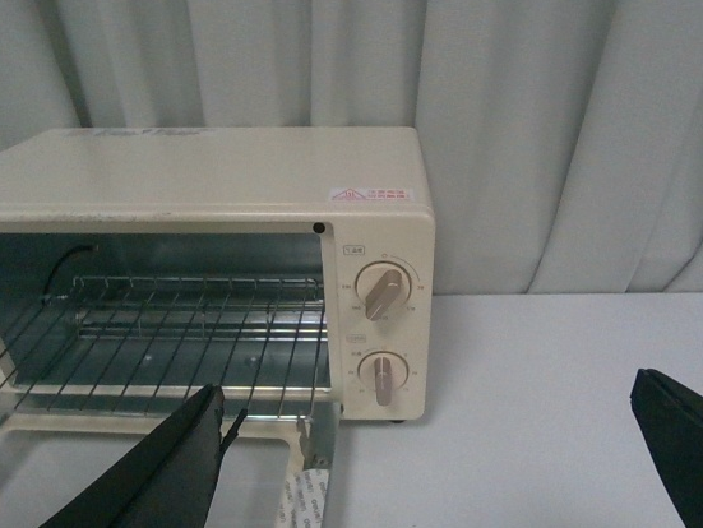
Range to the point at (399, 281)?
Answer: 328mm
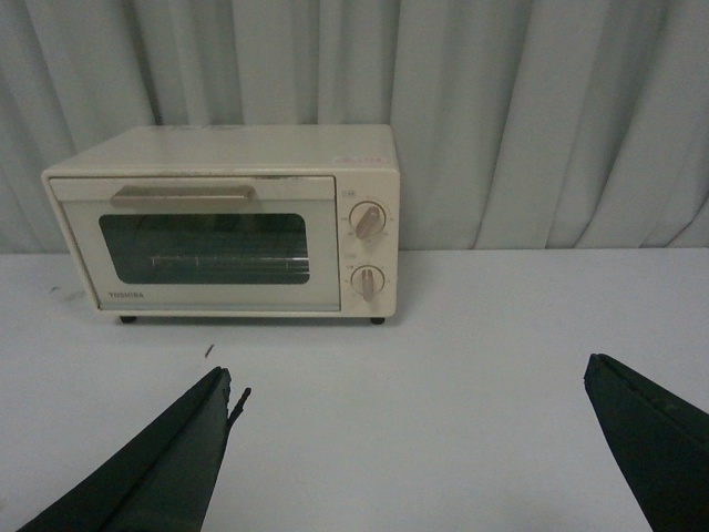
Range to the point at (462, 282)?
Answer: 630mm
